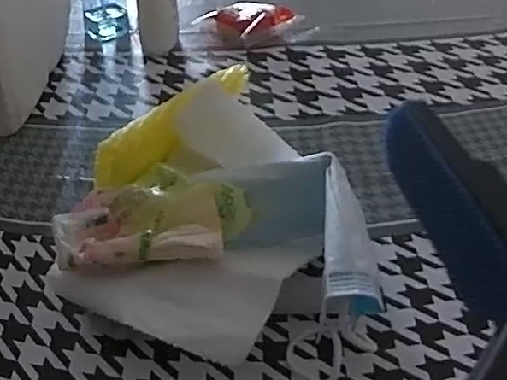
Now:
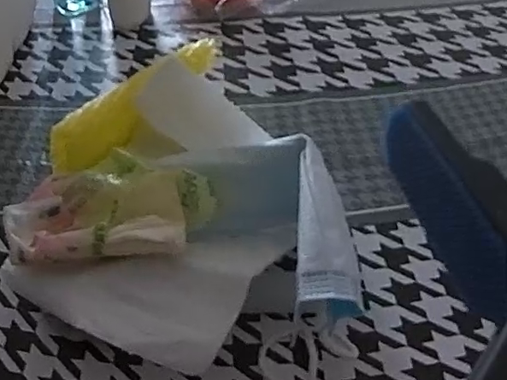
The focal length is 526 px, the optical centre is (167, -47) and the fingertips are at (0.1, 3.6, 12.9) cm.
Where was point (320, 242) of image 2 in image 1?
[345, 246]
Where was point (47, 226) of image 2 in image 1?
[94, 234]
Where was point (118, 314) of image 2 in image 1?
[161, 313]
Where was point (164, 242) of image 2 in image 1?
[205, 247]
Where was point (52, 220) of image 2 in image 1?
[99, 229]
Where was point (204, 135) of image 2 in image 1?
[238, 153]
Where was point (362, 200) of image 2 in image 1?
[379, 214]
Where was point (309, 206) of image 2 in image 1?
[335, 215]
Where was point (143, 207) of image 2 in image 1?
[185, 217]
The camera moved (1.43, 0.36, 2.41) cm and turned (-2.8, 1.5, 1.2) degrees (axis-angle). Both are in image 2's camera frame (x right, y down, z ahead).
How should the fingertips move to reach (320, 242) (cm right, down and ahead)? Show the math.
In image 1: (345, 246)
Lens distortion: too large to triangulate
Depth ~ 16.8 cm
Right of the camera ~ 5.7 cm
Down from the camera ~ 10.8 cm
Offset = (right, down, depth) - fingertips = (5.7, 10.8, 16.8) - (0.1, 3.6, 12.9) = (5.6, 7.2, 3.9) cm
Between the fingers? no
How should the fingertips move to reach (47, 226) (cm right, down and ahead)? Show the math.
In image 1: (94, 234)
Lens distortion: too large to triangulate
Depth ~ 19.8 cm
Right of the camera ~ -5.1 cm
Down from the camera ~ 11.7 cm
Offset = (right, down, depth) - fingertips = (-5.1, 11.7, 19.8) - (0.1, 3.6, 12.9) = (-5.2, 8.1, 6.9) cm
Between the fingers? no
